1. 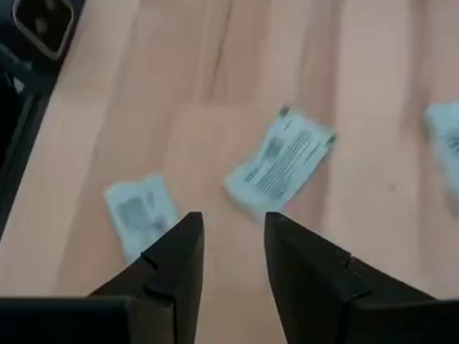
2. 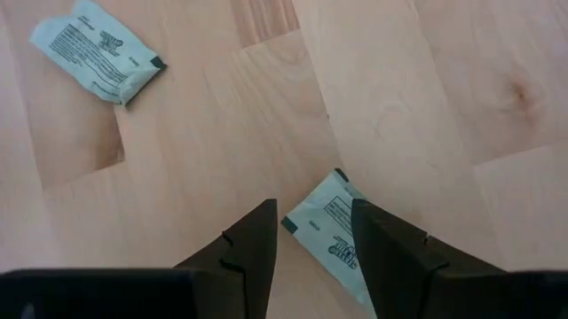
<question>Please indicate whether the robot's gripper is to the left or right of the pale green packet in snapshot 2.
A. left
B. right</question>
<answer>B</answer>
